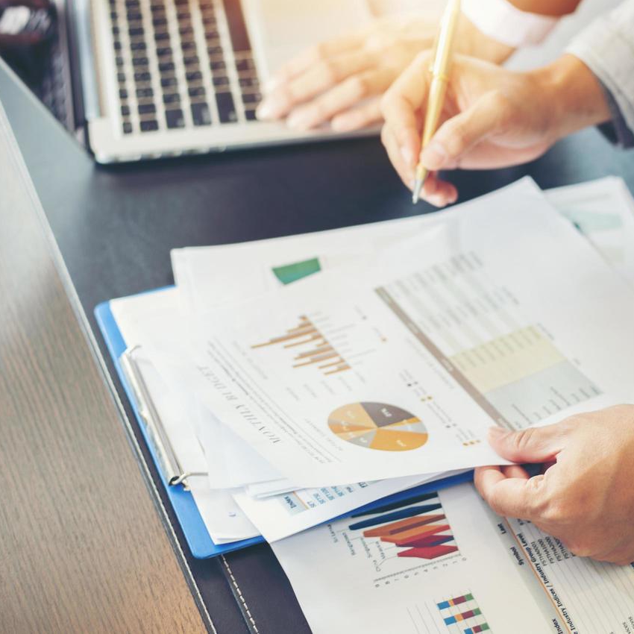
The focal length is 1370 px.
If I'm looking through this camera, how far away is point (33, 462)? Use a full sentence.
Looking through the camera, point (33, 462) is about 73.5 centimeters away.
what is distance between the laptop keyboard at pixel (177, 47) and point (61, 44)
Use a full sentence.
The real-world distance between the laptop keyboard at pixel (177, 47) and point (61, 44) is approximately 7.7 centimeters.
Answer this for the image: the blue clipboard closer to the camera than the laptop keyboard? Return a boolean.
true
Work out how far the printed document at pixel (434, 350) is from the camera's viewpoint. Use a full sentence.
Looking through the camera, the printed document at pixel (434, 350) is about 77.7 centimeters away.
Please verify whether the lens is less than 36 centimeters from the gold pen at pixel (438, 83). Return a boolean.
false
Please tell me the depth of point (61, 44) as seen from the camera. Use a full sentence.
Point (61, 44) lies at roughly 91.8 centimeters from the camera.
